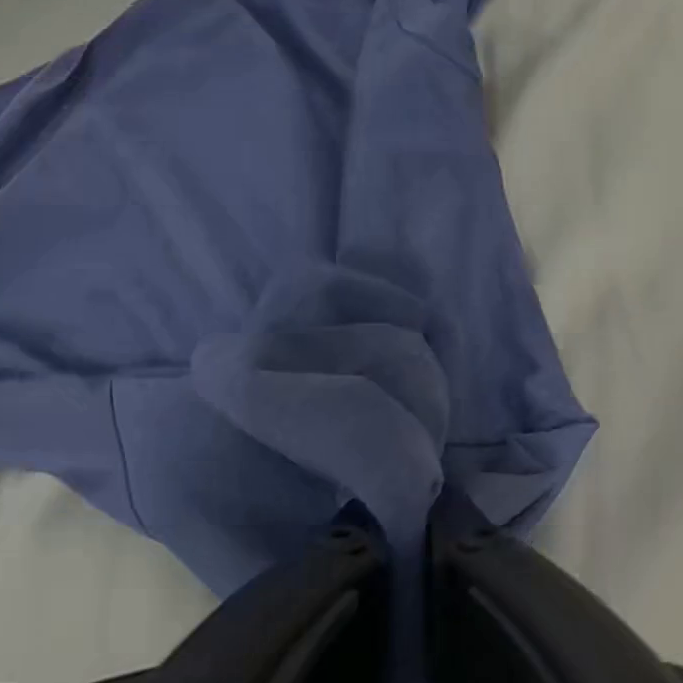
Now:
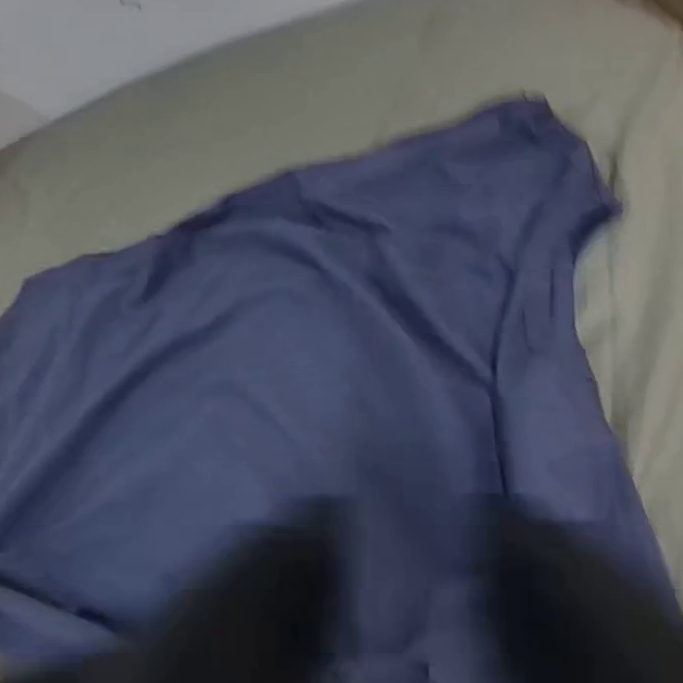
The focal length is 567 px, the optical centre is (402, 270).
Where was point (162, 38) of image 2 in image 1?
out of view
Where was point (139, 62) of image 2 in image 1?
out of view
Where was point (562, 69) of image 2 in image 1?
out of view
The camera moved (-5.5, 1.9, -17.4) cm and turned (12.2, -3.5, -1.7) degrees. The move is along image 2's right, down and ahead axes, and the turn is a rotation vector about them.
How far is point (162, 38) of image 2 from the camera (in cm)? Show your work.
Match in image 1: out of view, so can't triangulate
Depth by eye ≈ 108.7 cm
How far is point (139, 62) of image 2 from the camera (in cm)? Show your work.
Match in image 1: out of view, so can't triangulate
Depth by eye ≈ 111.9 cm
